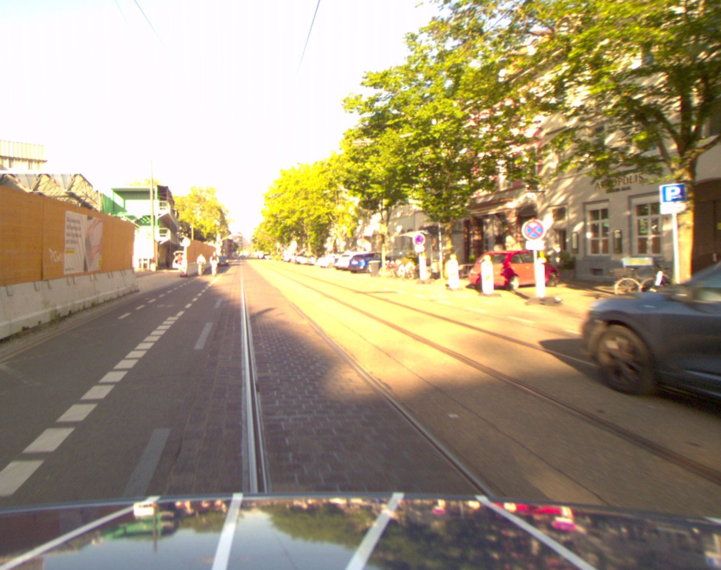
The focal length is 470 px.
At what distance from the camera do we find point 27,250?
898 cm

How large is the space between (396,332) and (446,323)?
72.7 inches

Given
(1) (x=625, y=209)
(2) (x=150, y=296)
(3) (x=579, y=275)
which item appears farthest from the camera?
(3) (x=579, y=275)

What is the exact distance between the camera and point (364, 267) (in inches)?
1471

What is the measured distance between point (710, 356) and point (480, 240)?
28.7m

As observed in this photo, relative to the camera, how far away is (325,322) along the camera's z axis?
39.3 feet

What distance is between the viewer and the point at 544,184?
75.3 feet

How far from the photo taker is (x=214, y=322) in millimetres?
11103

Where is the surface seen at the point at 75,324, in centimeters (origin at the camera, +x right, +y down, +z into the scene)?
(-721, 107, 1075)

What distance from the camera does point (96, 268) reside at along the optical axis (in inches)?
540

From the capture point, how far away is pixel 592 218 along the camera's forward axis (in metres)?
23.7

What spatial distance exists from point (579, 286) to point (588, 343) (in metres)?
13.8

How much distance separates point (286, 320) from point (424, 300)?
719 centimetres

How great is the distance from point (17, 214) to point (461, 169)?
77.6 feet

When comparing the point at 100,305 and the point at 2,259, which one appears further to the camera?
the point at 100,305

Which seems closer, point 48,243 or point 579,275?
point 48,243

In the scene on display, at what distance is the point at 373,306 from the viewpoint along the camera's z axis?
621 inches

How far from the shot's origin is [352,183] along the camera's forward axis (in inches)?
1397

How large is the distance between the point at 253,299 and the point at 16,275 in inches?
367

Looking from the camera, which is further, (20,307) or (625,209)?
(625,209)

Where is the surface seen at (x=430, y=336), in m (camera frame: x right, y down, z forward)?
(1.24, 1.02, 10.37)

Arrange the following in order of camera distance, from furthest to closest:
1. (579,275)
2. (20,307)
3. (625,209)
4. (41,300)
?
(579,275)
(625,209)
(41,300)
(20,307)

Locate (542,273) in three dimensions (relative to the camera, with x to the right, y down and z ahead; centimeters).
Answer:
(650, -50, 2054)
